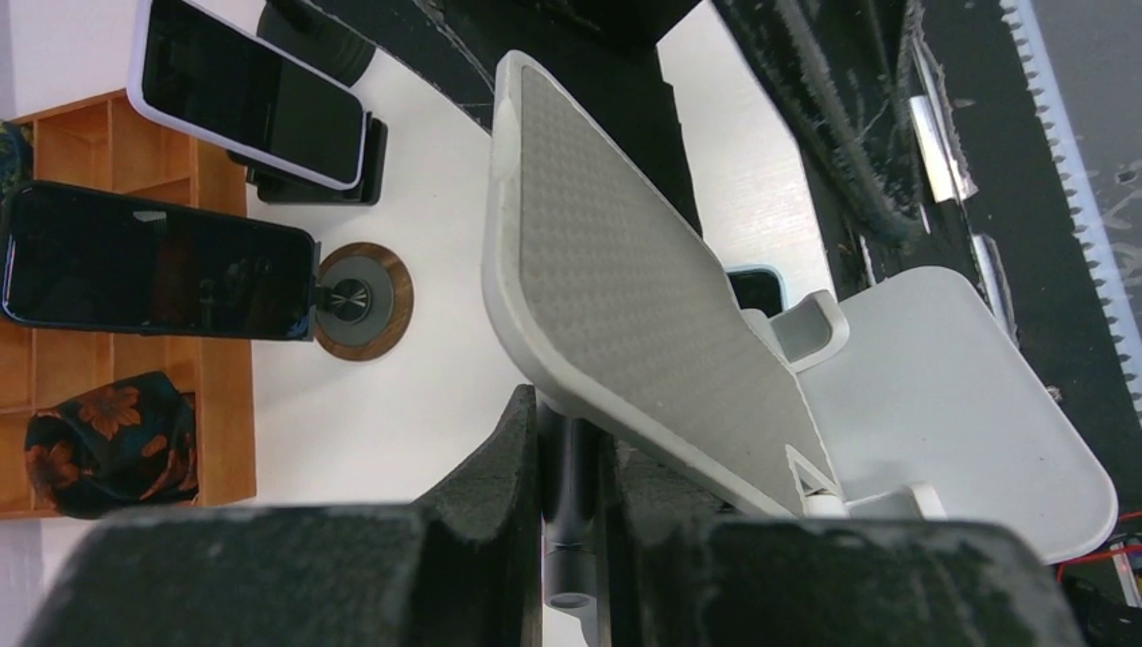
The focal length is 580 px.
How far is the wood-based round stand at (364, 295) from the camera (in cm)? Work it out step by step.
Physical span ≈ 9.1 cm
Endpoints: (363, 360), (366, 243)
Apparent span = √((366 - 363)² + (360 - 243)²) = 117 px
Distance = focal length × physical span / apparent span = 580 × 9.1 / 117 = 45.1 cm
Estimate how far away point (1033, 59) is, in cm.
34.8
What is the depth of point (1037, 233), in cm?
33.8
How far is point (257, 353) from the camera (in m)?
0.479
